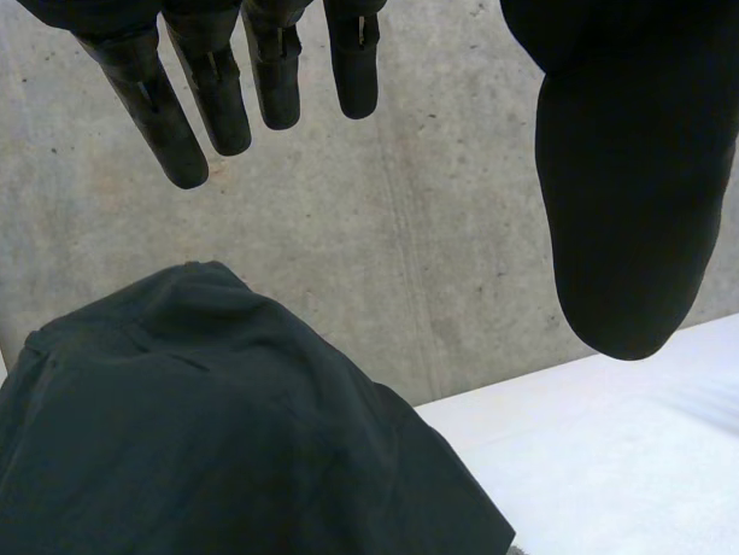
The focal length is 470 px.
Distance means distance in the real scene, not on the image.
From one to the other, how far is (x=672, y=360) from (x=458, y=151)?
436 mm

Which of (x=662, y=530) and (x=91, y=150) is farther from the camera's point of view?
(x=91, y=150)

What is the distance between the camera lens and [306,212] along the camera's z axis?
0.681 meters

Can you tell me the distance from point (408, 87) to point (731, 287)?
2.181 feet

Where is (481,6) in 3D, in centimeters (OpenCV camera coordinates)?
(16.9, -40.9, 71.0)

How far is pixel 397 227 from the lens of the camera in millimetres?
708

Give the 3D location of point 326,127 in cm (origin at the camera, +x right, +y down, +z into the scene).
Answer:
(-6.2, -21.6, 67.8)

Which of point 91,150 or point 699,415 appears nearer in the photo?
point 699,415

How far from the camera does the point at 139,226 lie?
63.9 cm

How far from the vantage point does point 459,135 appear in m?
0.718

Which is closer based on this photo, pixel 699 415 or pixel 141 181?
pixel 699 415

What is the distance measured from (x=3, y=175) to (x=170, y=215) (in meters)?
0.212

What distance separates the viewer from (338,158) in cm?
68.5

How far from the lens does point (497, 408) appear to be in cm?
65.4

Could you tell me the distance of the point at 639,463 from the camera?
452 mm

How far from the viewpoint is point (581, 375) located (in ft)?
2.303

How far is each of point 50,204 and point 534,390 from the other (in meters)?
0.716
